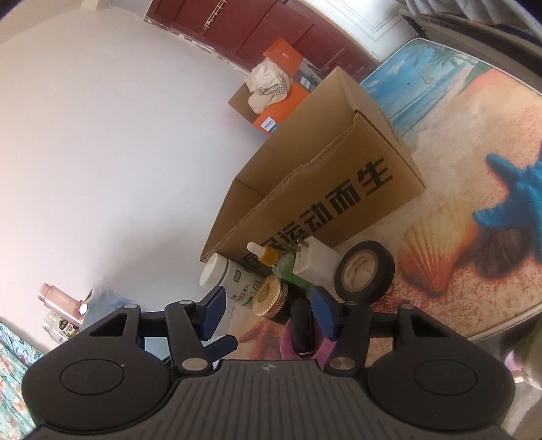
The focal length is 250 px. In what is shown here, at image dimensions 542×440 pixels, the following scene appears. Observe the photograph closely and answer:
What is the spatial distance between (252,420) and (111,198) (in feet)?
3.563

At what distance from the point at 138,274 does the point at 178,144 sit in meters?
0.699

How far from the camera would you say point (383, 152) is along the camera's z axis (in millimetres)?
195

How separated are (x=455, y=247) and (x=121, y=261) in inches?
38.49

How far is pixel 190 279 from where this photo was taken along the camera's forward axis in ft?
3.204

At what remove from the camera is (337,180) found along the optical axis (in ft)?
0.743

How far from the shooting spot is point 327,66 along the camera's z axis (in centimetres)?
169.0

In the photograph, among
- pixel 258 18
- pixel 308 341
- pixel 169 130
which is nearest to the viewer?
pixel 308 341

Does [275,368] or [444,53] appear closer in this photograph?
[275,368]

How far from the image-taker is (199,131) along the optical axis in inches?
51.66

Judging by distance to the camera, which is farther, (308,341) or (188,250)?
(188,250)

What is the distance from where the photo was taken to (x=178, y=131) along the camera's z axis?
1229 mm

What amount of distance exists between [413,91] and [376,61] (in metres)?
1.767

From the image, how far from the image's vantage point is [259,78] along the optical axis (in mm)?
1357

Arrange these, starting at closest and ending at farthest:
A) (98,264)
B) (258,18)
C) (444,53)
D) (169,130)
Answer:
(444,53)
(98,264)
(169,130)
(258,18)

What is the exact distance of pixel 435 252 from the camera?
0.589 feet

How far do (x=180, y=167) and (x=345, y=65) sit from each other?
1.535m

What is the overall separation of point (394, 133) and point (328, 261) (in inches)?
6.71

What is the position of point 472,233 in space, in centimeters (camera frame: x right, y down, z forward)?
(16.1, 0.2, 15.3)

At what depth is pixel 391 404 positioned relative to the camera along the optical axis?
1.59 inches

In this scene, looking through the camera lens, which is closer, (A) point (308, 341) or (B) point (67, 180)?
(A) point (308, 341)

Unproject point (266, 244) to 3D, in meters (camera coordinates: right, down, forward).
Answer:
(-0.003, 0.017, 0.316)

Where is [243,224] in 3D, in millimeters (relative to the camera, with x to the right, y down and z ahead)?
(-29, -7, 293)
